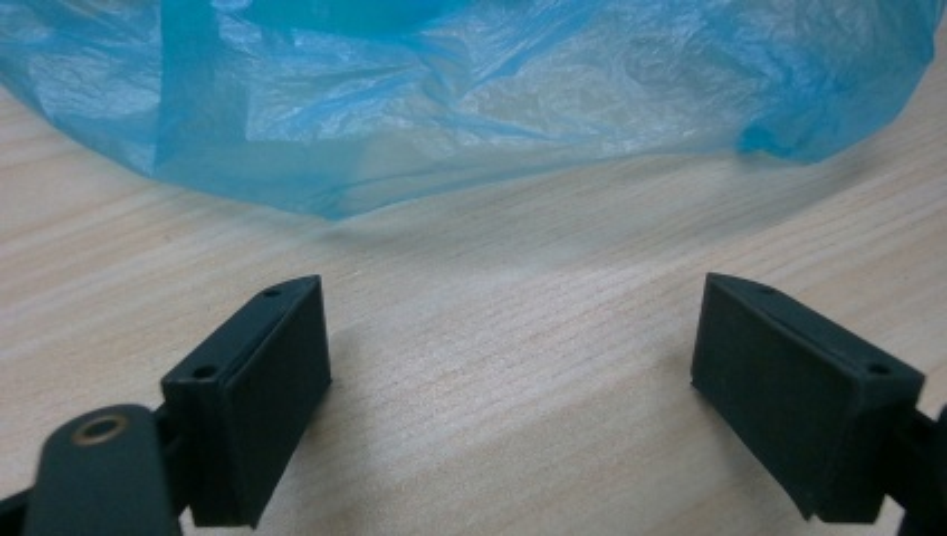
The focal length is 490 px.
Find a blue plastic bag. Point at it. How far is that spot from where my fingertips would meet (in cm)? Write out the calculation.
Where the fingertips would meet: pixel (514, 300), depth ~ 11.4 cm
Blue plastic bag: pixel (470, 90), depth ~ 14.3 cm
Ahead = object depth - fingertip depth = 14.3 - 11.4 = 2.9 cm
Right of the fingertips ~ -1.1 cm
Down from the fingertips ~ -6.0 cm
Total distance = sqrt(ahead**2 + right**2 + down**2) = sqrt(2.9**2 + (-1.1)**2 + (-6.0)**2) = 6.8 cm
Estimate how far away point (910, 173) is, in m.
0.134
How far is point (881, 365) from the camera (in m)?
0.062
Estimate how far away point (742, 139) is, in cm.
13.9
